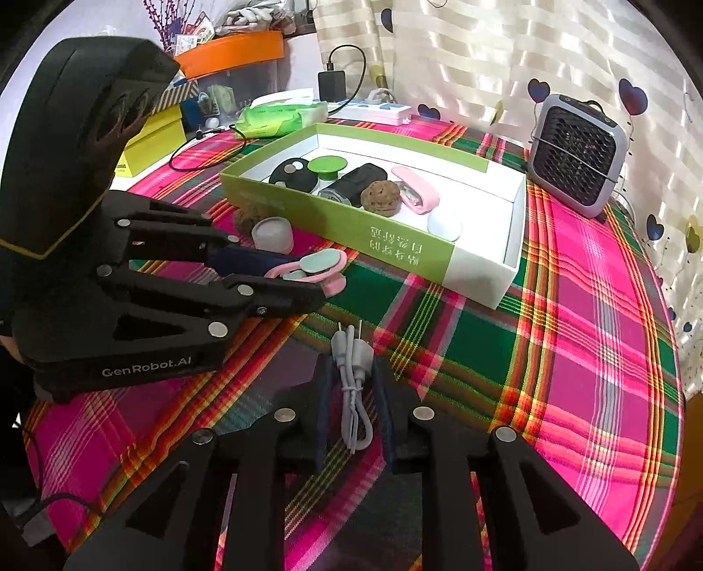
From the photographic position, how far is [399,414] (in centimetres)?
7.9

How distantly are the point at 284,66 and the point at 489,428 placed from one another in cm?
76.1

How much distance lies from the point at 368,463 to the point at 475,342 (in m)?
0.084

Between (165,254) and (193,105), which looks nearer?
(165,254)

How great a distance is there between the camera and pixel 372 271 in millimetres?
169

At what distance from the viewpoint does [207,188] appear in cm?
26.0

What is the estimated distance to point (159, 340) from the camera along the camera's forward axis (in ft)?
0.227

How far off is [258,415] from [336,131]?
0.294 meters

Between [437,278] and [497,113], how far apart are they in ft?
1.381

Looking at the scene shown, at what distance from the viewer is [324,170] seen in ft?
0.656

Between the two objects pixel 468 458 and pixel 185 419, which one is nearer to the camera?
pixel 468 458

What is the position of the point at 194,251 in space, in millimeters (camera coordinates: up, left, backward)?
(23, 83, -126)

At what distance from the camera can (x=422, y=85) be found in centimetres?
38.0

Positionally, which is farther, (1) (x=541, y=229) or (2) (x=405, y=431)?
(1) (x=541, y=229)

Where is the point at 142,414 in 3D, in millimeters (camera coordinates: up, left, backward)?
(-68, 117, -108)

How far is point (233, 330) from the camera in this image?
0.303 ft

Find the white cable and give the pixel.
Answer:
(352, 378)

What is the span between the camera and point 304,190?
0.218m
